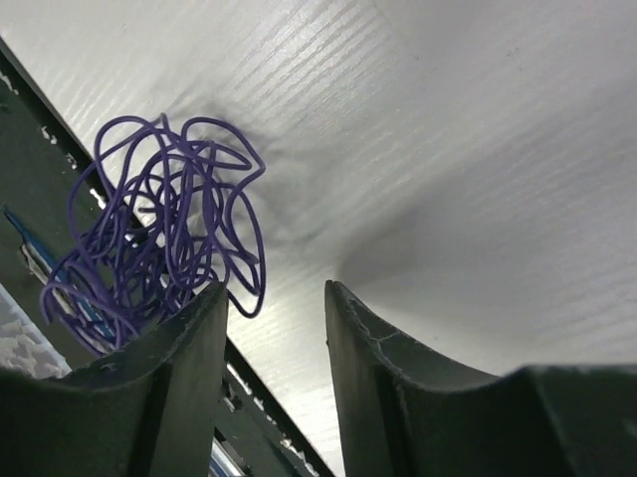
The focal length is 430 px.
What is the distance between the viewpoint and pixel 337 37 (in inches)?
4.74

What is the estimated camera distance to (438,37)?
0.112m

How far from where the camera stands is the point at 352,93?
0.125 m

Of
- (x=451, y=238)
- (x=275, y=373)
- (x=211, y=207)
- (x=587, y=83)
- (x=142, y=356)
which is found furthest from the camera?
(x=275, y=373)

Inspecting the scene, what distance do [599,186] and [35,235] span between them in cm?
23.1

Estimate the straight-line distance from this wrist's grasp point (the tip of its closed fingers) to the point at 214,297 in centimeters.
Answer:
3.1

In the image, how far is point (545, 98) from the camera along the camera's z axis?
110mm

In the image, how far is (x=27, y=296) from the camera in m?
0.227

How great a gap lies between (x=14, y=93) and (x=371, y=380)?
7.59 inches

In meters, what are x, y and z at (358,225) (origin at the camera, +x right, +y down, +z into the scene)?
(0.013, -0.004, 0.142)

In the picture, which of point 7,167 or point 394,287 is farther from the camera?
point 7,167

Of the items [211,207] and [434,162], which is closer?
[434,162]

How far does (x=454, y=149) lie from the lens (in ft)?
0.400

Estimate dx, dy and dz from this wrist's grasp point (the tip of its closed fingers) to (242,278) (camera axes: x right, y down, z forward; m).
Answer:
(-0.014, -0.002, 0.017)

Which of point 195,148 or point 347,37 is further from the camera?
point 195,148

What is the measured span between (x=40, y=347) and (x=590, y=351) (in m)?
0.278

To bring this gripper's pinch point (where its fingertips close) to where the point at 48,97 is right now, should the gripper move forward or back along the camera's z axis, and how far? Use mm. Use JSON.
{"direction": "forward", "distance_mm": 20}

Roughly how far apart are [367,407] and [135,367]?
0.041 metres

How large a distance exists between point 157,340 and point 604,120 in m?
0.114

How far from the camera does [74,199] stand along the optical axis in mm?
186

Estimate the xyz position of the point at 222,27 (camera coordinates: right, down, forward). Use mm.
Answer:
(-30, -65, 130)

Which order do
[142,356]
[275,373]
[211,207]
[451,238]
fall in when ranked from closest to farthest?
[142,356], [451,238], [211,207], [275,373]

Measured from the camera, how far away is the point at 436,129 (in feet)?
0.398

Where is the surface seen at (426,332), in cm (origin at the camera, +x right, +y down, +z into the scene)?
(3.6, 3.2, 14.9)

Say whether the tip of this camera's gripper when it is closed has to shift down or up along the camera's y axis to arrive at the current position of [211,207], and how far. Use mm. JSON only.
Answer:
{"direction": "up", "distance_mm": 29}

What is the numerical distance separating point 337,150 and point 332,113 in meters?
0.011

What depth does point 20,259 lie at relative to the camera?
0.213 m
